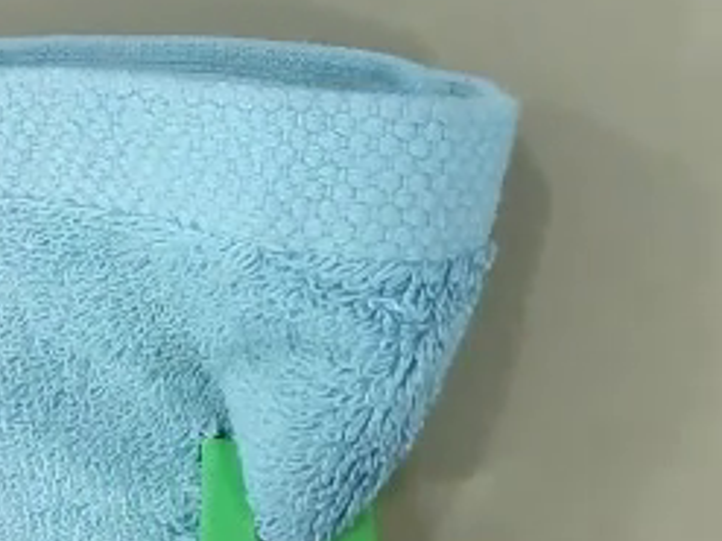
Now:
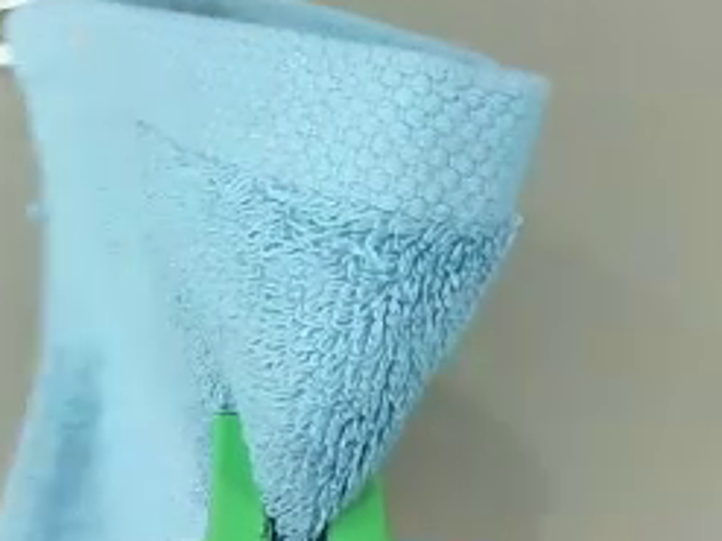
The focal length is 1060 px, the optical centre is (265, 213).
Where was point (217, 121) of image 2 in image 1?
moved
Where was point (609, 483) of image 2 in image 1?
out of view
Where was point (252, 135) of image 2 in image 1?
moved
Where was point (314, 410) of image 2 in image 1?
moved
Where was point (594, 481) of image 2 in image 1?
out of view
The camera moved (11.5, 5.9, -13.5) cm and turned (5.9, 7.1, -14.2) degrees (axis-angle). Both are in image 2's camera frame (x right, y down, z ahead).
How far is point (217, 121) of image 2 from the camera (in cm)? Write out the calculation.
Match in image 1: it moved, so can't triangulate
Depth by eye ≈ 13.5 cm
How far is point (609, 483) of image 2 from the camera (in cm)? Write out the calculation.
Match in image 1: out of view, so can't triangulate
Depth by eye ≈ 27.5 cm
